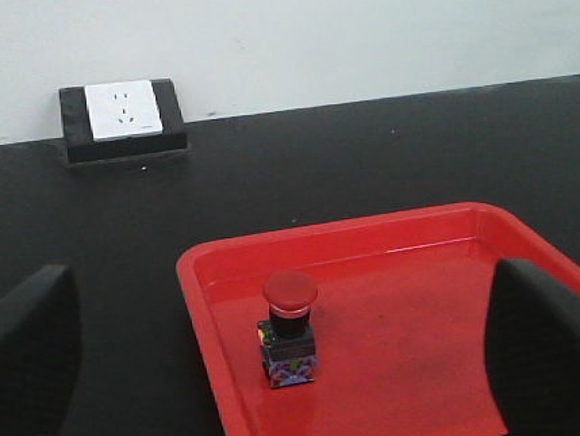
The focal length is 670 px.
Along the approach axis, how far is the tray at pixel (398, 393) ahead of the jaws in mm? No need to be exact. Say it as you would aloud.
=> two hundred seventy-eight millimetres
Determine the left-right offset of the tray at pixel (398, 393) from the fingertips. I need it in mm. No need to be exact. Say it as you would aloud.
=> eighty-three millimetres to the right
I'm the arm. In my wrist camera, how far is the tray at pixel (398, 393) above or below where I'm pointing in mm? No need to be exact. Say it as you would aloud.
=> two hundred seventy-three millimetres down
